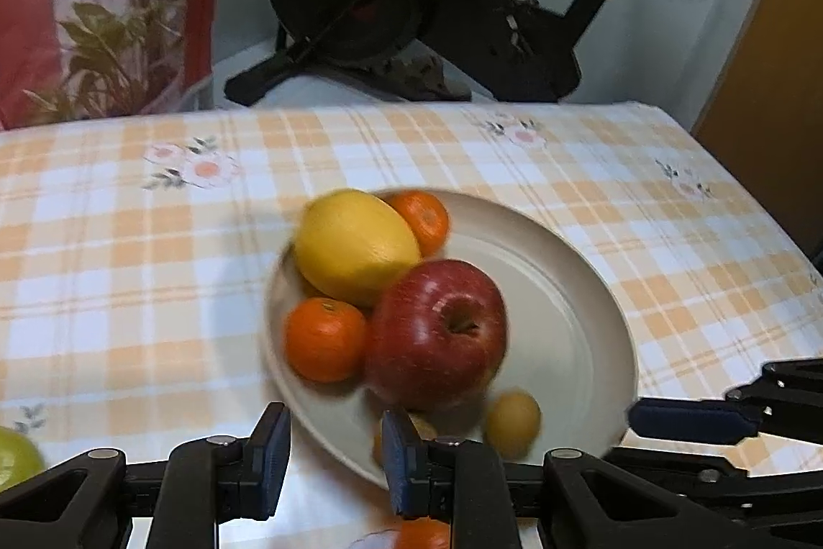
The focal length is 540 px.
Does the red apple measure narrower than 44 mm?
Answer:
No.
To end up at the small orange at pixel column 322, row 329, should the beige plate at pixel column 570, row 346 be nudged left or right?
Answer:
Left.
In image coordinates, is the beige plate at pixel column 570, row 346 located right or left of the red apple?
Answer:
Right.
